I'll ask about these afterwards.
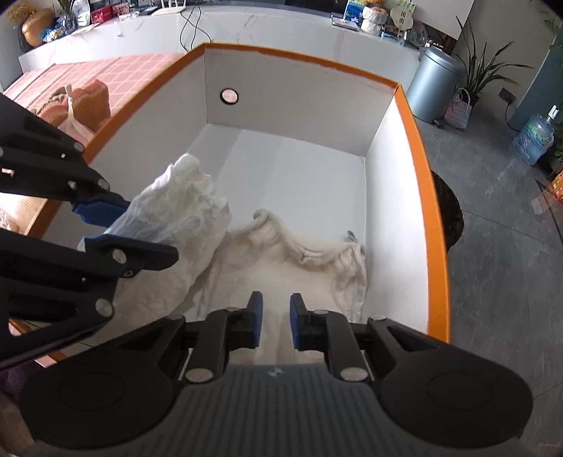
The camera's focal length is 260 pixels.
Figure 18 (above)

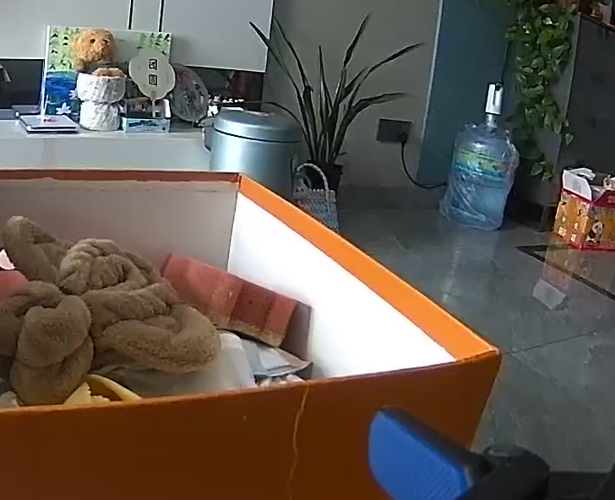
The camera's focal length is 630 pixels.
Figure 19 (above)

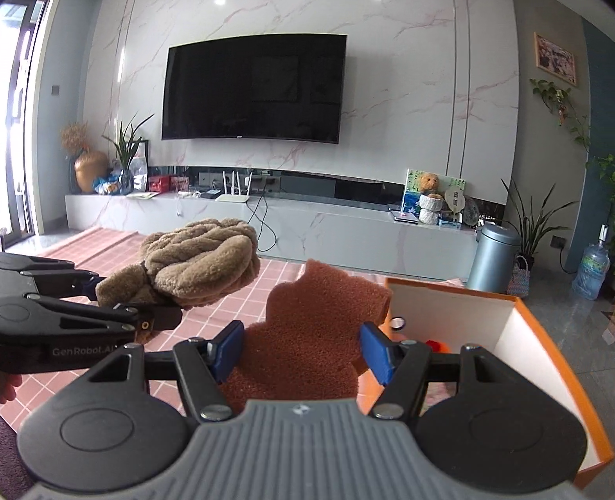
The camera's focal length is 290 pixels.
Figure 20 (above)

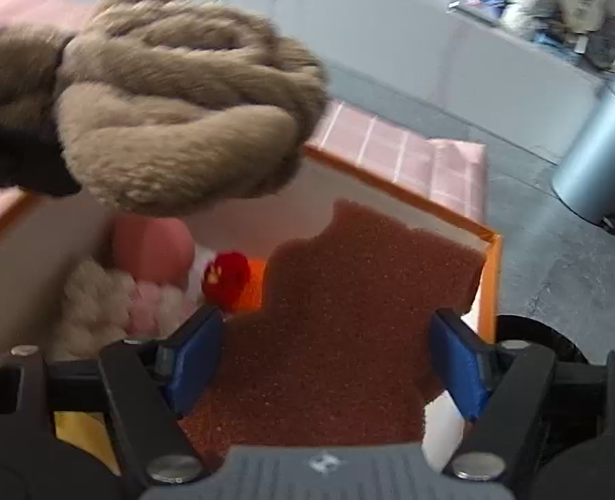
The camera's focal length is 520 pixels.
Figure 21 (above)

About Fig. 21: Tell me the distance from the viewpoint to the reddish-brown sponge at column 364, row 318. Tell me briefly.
5.6 inches.

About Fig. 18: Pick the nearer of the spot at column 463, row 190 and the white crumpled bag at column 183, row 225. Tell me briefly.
the white crumpled bag at column 183, row 225

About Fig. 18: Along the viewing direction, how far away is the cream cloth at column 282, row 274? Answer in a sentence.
It's 8.1 inches away.

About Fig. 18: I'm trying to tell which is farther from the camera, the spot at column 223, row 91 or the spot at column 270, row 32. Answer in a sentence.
The spot at column 270, row 32 is further.

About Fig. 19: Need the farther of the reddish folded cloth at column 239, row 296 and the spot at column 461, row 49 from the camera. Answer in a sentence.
The spot at column 461, row 49 lies farther out.

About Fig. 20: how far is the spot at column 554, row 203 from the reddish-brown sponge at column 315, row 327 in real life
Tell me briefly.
~90.1 inches

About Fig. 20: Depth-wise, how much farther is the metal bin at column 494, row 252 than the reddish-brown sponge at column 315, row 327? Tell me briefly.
45.9 inches more distance.

